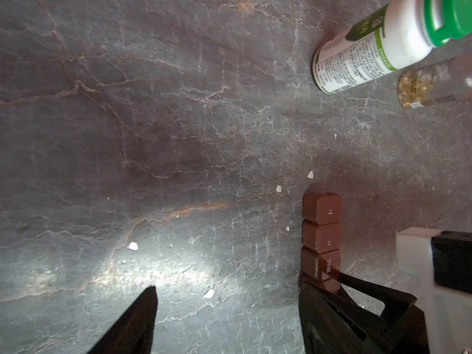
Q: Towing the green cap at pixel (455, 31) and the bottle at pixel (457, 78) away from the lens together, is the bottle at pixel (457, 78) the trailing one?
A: no
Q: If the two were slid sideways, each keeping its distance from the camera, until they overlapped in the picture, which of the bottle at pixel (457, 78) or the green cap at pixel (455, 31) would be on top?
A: the green cap
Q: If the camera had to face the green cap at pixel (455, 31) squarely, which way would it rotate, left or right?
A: right
